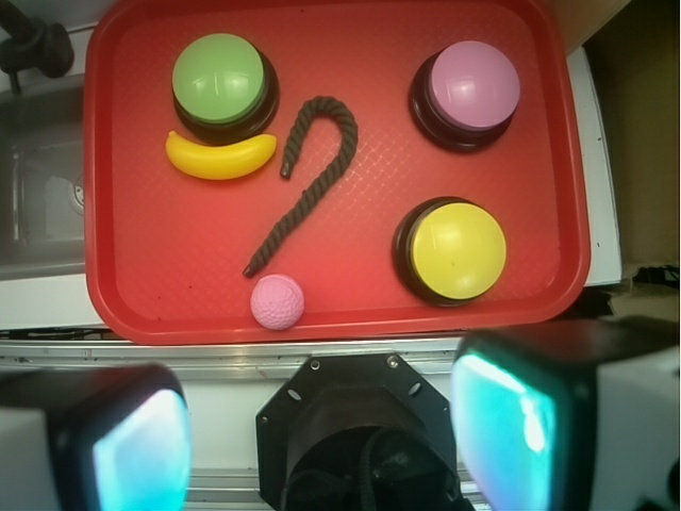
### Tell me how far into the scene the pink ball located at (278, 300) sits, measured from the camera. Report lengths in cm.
The depth is 25.7 centimetres.

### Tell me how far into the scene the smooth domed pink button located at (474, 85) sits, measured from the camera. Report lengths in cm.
The depth is 26.7 centimetres.

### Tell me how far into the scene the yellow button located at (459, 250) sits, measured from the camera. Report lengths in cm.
The depth is 25.9 centimetres.

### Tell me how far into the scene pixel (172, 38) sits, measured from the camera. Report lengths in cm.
The depth is 29.4 centimetres.

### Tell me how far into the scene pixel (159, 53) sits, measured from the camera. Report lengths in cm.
The depth is 29.3 centimetres.

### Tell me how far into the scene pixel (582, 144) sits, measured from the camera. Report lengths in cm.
The depth is 31.1 centimetres.

